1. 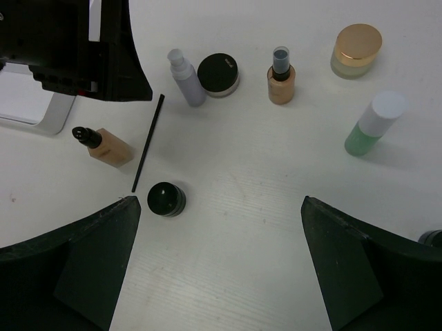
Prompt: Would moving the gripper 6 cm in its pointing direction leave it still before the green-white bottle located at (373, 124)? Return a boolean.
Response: true

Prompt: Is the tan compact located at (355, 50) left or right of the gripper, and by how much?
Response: Close to 17.4 cm right.

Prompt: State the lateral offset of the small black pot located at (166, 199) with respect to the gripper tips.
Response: Looks like 7.0 cm left.

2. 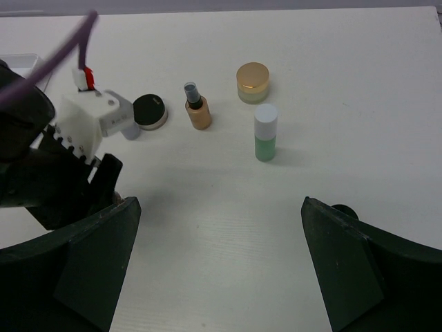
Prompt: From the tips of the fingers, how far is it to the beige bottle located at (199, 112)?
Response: 30.7 cm away.

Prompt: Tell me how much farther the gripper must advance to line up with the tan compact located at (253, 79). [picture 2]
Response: 32.3 cm along the approach axis.

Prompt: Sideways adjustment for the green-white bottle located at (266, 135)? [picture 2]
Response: I'd say 6.2 cm right.

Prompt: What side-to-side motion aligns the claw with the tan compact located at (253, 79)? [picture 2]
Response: 5.5 cm right, roughly.

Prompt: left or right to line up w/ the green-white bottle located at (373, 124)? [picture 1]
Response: Confirmed: right.

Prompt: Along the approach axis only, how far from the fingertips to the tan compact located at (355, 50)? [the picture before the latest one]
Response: 25.6 cm ahead.

